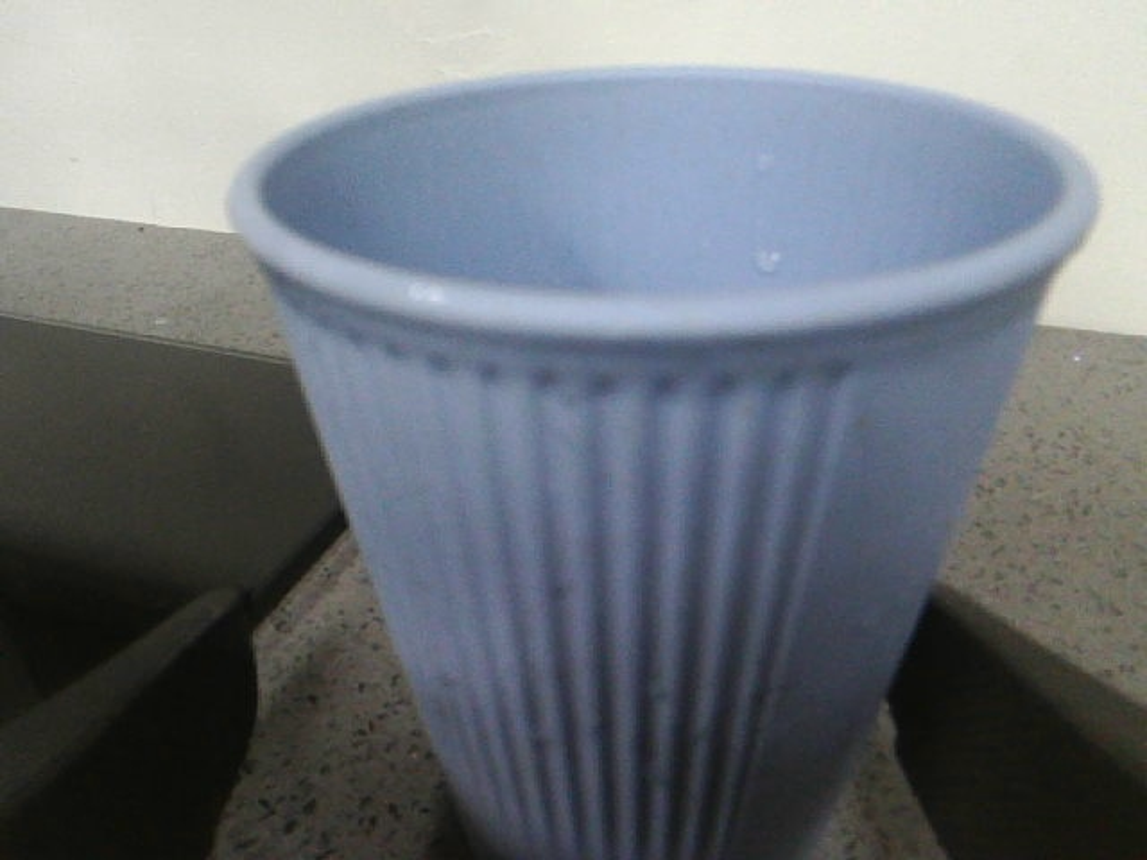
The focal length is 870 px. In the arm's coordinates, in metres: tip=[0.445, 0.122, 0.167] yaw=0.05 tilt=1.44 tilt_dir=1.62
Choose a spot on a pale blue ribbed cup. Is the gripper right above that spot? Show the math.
Pale blue ribbed cup: at (658, 341)
Where the gripper would land: (597, 856)
Offset right in the picture: about 0.007 m
Offset up in the picture: about -0.032 m (measured parallel to the ground, though from here the point appears above the landing spot)
Picture right, in the arm's axes = (cos(yaw), sin(yaw)) = (cos(0.05), sin(0.05)) = (0.999, 0.050)
Picture up, in the arm's axes = (-sin(yaw), cos(yaw)) = (-0.050, 0.999)
Move = offset right * picture right + offset up * picture up = 0.007 * (0.999, 0.050) + (-0.032) * (-0.050, 0.999) = (0.009, -0.032) m
New position = tip + move = (0.445, 0.122) + (0.009, -0.032) = (0.454, 0.090) m
Length of the move = sqrt(0.009^2 + (-0.032)^2) = 0.033 m
Lined up (within 0.02 m)? 0.033 >= 0.02, so no
